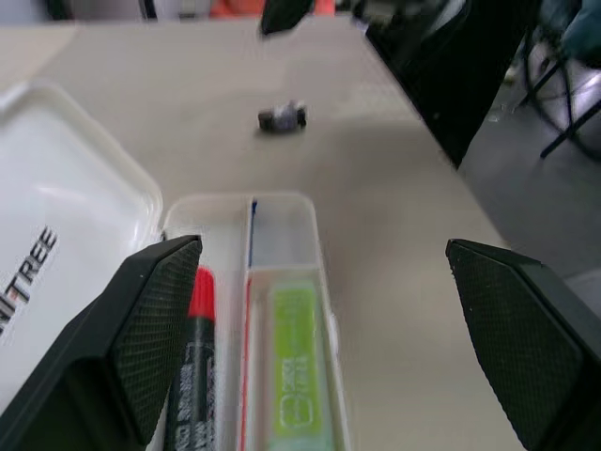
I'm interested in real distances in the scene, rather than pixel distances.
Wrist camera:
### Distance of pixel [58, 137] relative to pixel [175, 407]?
Approximately 13.0 cm.

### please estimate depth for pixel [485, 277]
About 8.4 cm.

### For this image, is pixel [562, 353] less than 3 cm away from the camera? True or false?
false

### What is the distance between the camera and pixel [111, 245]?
It's 17.6 cm away.

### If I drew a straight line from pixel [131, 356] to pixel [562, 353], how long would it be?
Roughly 7.2 cm.

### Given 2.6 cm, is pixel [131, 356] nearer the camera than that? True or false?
false

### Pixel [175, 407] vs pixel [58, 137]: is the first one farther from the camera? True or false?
false

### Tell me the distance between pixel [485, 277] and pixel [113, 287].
Looks like 7.8 cm.

